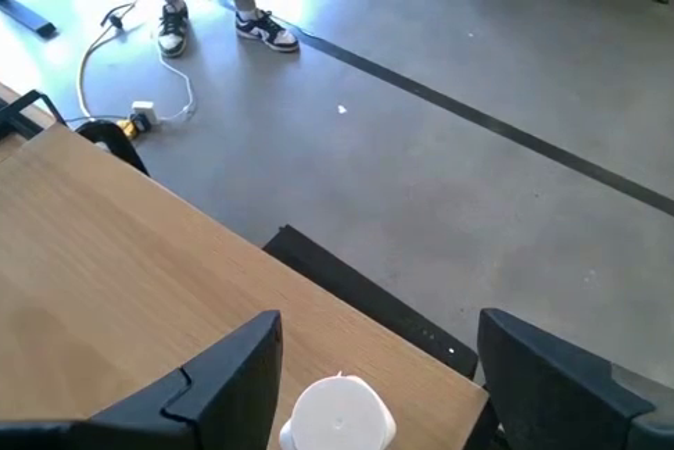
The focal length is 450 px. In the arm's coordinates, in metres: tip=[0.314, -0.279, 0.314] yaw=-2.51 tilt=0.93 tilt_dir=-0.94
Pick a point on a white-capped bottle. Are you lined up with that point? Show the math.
White-capped bottle: pixel (336, 425)
Going straight down, the gripper lands at: (371, 414)
Gap right in the image ≈ -0.014 m
Gap up in the image ≈ -0.004 m
Image right, in the arm's axes = (cos(yaw), sin(yaw)) = (cos(-2.51), sin(-2.51)) = (-0.807, -0.590)
Image up, in the arm's axes = (-sin(yaw), cos(yaw)) = (0.590, -0.807)
Move = gap right · image right + gap up · image up = -0.014 · (-0.807, -0.590) + (-0.004) · (0.590, -0.807) = (0.009, 0.011) m
New position = tip + move = (0.314, -0.279) + (0.009, 0.011) = (0.323, -0.268) m
Length of the move = √(0.009² + 0.011²) = 0.014 m
Lined up (within 0.02 m)? 0.014 < 0.02, so yes
